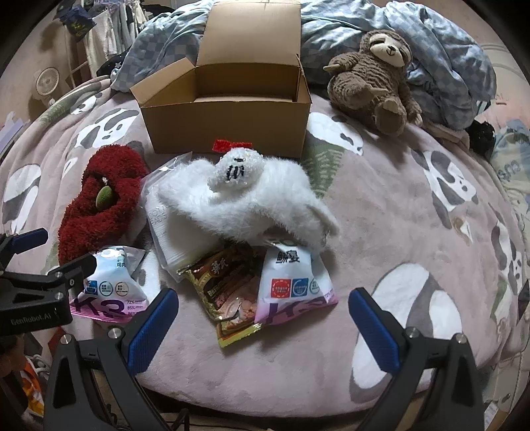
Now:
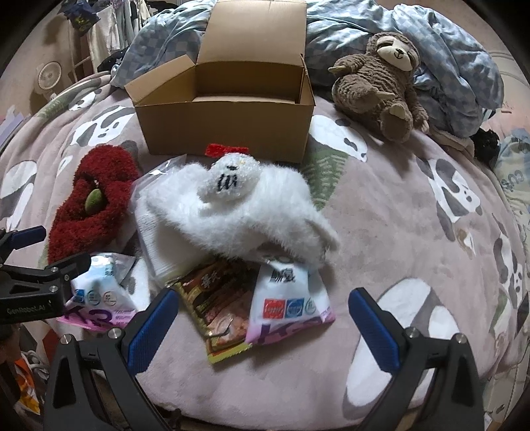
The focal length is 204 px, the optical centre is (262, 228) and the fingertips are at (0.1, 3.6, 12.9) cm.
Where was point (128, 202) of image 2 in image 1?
[138, 197]
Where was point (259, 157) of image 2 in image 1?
[262, 152]
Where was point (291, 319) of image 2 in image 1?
[297, 298]
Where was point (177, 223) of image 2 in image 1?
[188, 212]
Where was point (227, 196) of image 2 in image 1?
[236, 185]
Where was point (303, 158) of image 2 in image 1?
[302, 153]
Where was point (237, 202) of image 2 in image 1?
[244, 190]
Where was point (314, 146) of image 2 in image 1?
[312, 142]
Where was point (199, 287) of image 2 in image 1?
[209, 272]
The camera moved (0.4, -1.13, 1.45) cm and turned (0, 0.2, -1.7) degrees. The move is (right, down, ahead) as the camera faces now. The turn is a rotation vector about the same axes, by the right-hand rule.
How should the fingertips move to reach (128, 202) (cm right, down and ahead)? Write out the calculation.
Match in image 1: (138, 197)
Lens distortion: too large to triangulate
Depth by eye ≈ 18.6 cm
Right of the camera ≈ -14.6 cm
Down from the camera ≈ -2.8 cm
Offset = (right, down, depth) − fingertips = (-14.6, -2.8, 18.6) − (0.1, 3.6, 12.9) = (-14.7, -6.4, 5.7) cm
If I closed now, would that point be between the fingertips? no
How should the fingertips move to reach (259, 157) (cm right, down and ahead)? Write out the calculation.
Match in image 1: (262, 152)
Lens distortion: small
Corrected for the turn = (262, 152) rotated by (0, -0.2, 1.7) degrees = (264, 152)
Disparity in x = 264 − 259 = 5 px, too small to triangulate
Depth by eye ≈ 26.7 cm
Right of the camera ≈ -0.4 cm
Down from the camera ≈ -9.6 cm
Offset = (right, down, depth) − fingertips = (-0.4, -9.6, 26.7) − (0.1, 3.6, 12.9) = (-0.5, -13.2, 13.8) cm
If I closed now, would that point be between the fingertips? no
